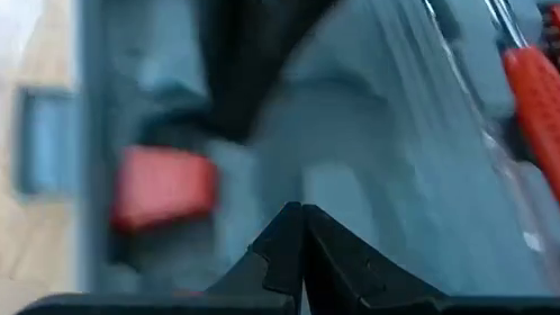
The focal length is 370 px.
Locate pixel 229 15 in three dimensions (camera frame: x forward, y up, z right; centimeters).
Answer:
(11.4, 4.5, -1.6)

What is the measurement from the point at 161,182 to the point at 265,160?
4.1 centimetres

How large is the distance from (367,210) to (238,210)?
0.049 meters

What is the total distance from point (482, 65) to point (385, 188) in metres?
0.071

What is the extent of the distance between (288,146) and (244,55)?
46 millimetres

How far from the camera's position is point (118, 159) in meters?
0.136

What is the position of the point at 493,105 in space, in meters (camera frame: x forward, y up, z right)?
(0.154, 0.022, 0.088)

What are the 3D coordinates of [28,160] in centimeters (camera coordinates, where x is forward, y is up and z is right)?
(13.2, -0.1, -9.5)

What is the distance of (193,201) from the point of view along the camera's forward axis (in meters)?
0.127

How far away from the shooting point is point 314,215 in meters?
0.095

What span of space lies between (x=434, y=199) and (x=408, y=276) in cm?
8.7

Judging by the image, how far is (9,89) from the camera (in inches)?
6.14

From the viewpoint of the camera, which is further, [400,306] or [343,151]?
[343,151]

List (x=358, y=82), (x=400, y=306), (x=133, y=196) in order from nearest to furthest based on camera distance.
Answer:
(x=400, y=306) → (x=133, y=196) → (x=358, y=82)

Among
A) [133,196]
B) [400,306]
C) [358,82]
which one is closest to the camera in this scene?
[400,306]

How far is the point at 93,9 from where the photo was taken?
0.529ft

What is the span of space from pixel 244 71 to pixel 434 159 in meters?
0.085

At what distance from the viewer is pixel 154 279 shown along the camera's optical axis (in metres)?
0.126

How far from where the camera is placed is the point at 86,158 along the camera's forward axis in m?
0.131

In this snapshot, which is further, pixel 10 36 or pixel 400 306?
pixel 10 36

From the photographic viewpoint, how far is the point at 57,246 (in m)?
0.136

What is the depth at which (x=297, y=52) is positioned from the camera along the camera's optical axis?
0.381 feet
